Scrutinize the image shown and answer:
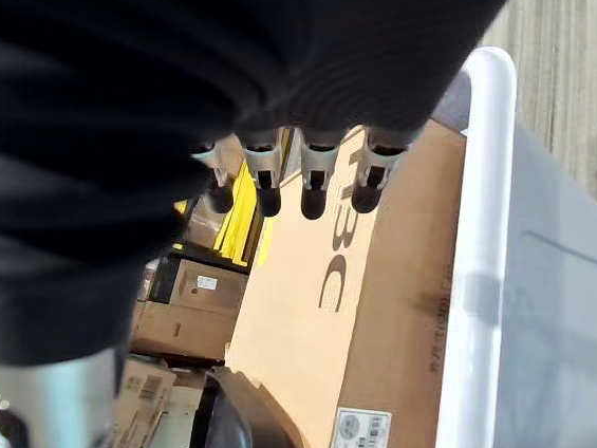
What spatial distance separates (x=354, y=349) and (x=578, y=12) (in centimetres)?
98.4

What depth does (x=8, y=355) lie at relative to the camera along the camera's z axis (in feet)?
0.204

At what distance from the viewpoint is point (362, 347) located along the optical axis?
27.5 centimetres

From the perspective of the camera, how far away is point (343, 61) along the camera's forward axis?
73mm

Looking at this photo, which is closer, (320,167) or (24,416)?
(24,416)

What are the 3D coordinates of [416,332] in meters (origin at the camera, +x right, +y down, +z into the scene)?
(0.101, 0.093, 0.290)

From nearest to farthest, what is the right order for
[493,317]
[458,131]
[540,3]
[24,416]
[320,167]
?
[24,416] < [320,167] < [493,317] < [458,131] < [540,3]

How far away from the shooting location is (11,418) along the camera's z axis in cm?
7.4

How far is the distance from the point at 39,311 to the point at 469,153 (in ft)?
1.034

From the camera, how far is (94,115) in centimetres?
5.1

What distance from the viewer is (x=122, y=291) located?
6.3cm

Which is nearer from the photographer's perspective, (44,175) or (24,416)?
(44,175)

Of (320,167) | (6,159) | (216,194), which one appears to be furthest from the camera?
(216,194)

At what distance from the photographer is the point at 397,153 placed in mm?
125

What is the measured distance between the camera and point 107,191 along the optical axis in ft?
0.179

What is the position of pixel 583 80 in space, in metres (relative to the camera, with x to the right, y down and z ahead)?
(0.605, -0.303, 0.773)

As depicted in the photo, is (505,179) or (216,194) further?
(505,179)

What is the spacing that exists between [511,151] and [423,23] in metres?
0.262

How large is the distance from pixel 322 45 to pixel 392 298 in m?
0.251

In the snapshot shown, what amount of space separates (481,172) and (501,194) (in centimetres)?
2.4

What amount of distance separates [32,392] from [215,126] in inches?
2.87

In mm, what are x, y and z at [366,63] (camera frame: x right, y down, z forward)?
(14, -33, 74)

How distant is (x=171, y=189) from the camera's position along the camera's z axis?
6.3 centimetres
